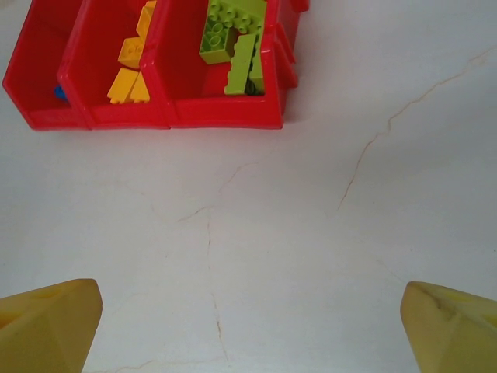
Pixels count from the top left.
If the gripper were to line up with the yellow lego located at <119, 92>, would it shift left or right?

left

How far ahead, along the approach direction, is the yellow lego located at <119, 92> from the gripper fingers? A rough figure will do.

285 mm

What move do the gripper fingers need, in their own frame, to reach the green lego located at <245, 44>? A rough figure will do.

left: 5 mm, then up: 63 mm, then forward: 248 mm

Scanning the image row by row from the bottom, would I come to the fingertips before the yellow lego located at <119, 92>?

yes

